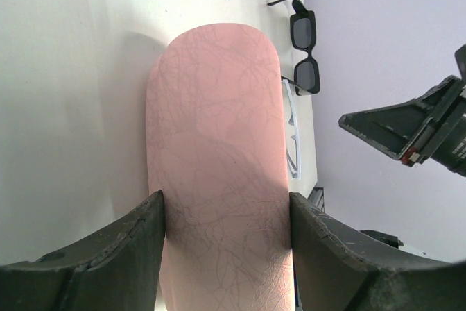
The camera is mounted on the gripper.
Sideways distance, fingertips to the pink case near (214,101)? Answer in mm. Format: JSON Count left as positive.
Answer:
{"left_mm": 6}
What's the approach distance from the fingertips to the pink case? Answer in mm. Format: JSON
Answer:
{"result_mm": 26}
